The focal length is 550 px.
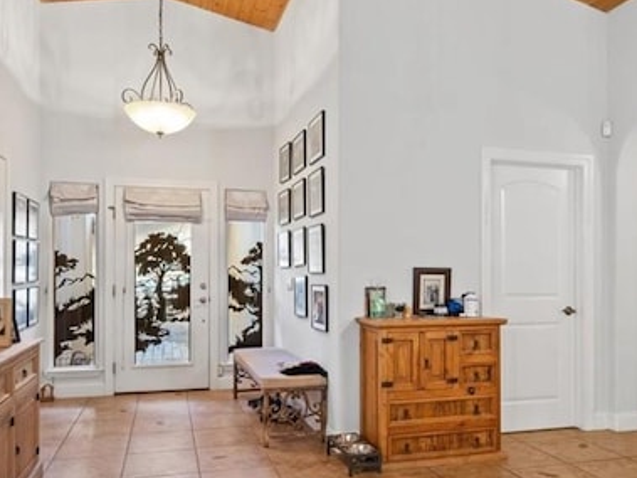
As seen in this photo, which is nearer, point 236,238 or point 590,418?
point 590,418

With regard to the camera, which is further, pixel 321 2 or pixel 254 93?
pixel 254 93

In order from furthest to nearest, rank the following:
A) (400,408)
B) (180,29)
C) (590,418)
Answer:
(180,29)
(590,418)
(400,408)

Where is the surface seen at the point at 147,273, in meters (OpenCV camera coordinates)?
(-1.81, 0.37, 5.79)

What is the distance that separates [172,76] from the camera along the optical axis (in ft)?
19.5

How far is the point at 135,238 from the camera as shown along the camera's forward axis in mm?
5786

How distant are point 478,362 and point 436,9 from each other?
262cm

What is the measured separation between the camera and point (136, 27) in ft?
19.3

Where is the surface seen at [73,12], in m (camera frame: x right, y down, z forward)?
(-2.48, -2.27, 5.73)

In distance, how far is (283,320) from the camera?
18.4 ft

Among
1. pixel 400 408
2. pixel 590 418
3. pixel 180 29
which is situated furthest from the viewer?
pixel 180 29

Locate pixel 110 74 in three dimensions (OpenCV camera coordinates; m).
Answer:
(-2.15, -1.68, 5.80)

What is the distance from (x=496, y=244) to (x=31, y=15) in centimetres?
467

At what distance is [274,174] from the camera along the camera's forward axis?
613 cm

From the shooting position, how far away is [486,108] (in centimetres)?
436

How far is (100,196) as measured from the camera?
5.68m

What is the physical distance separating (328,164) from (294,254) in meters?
1.20

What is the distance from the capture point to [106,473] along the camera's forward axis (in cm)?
340

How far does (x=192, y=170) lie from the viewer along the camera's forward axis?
5.95m

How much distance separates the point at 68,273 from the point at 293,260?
7.77 feet

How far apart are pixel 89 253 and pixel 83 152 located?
1.03 meters

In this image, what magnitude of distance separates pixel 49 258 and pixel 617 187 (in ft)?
17.2

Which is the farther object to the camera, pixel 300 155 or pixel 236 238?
pixel 236 238
